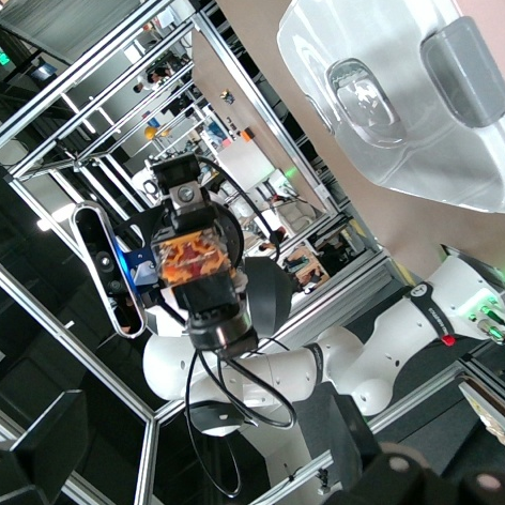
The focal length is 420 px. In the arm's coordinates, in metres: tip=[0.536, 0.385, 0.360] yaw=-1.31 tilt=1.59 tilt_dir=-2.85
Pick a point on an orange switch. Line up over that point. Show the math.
Orange switch: at (190, 258)
Going straight down, the gripper lands: right of the picture
Gap right in the picture ≈ -0.045 m
Gap up in the picture ≈ -0.071 m
Picture right, in the arm's axes = (cos(yaw), sin(yaw)) = (cos(-1.31), sin(-1.31)) = (0.258, -0.966)
Picture up, in the arm's axes = (-sin(yaw), cos(yaw)) = (0.966, 0.258)
Move = gap right * picture right + gap up * picture up = -0.045 * (0.258, -0.966) + (-0.071) * (0.966, 0.258) = (-0.080, 0.025) m
Target = tip + move = (0.536, 0.385) + (-0.080, 0.025) = (0.456, 0.410) m
Distance to move = sqrt((-0.080)^2 + 0.025^2) = 0.084 m
Already lined up (within 0.02 m)? 0.084 >= 0.02, so no
